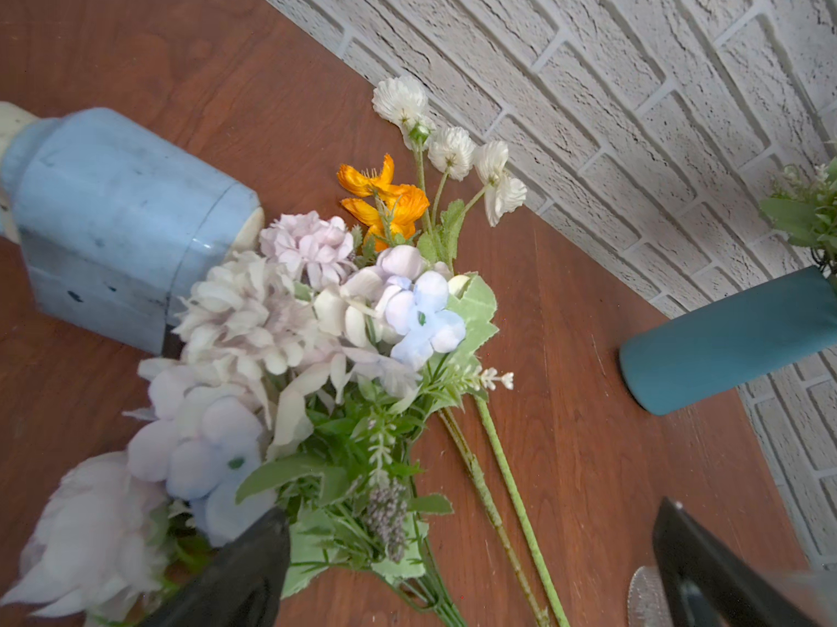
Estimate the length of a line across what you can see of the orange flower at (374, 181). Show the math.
True span ≈ 3.8 cm
Edge pixels: (357, 196), (393, 166)
Span in the image = √((393 − 357)² + (196 − 166)²) = 47 px
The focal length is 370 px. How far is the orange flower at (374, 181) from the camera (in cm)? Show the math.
Depth = focal length × true span / span in the image = 370 × 3.8 / 47 = 29.9 cm
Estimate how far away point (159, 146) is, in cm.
13.7
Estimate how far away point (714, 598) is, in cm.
7.1
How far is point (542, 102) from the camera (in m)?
0.450
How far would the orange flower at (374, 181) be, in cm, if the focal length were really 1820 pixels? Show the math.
Depth = focal length × true span / span in the image = 1820 × 3.8 / 47 = 147.1 cm
